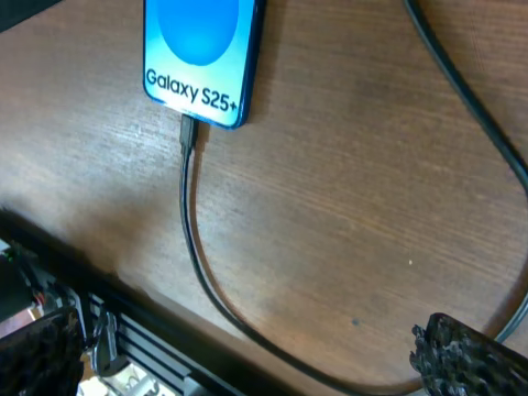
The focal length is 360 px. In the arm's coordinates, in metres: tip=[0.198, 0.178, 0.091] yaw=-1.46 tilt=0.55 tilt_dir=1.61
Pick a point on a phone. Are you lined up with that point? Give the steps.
Phone: pixel (201, 32)
Going straight down, the gripper lands at: (366, 200)
Gap right in the picture ≈ -0.090 m
Gap up in the picture ≈ 0.077 m
Picture right, in the arm's axes = (cos(yaw), sin(yaw)) = (cos(-1.46), sin(-1.46)) = (0.111, -0.994)
Picture up, in the arm's axes = (-sin(yaw), cos(yaw)) = (0.994, 0.111)
Move = gap right × picture right + gap up × picture up = -0.090 × (0.111, -0.994) + 0.077 × (0.994, 0.111) = (0.067, 0.098) m
Target = tip + move = (0.198, 0.178) + (0.067, 0.098) = (0.265, 0.276) m
Distance to move = √(0.067² + 0.098²) = 0.119 m
Lined up (within 0.02 m)? 0.119 ≥ 0.02, so no
